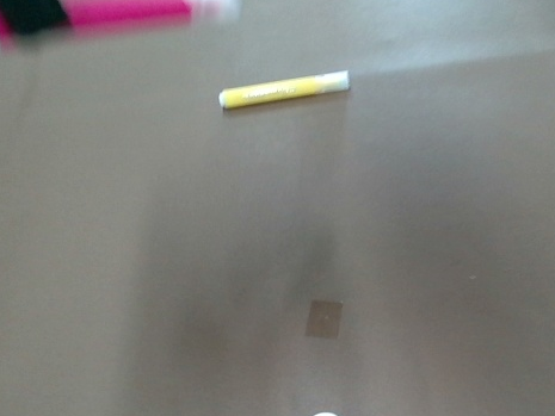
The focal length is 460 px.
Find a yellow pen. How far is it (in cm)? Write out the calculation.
Location: (236, 97)
Endpoints: (218, 100), (348, 79)
Size in pixels = sqrt((348 - 218)^2 + (100 - 79)^2) = 132 px
Real size ≈ 13.8 cm
Distance from the camera = focal length * real size / size in pixels = 460 * 13.8 / 132 = 48.1 cm
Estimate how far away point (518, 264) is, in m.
0.358
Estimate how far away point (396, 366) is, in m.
0.324
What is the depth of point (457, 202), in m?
0.396
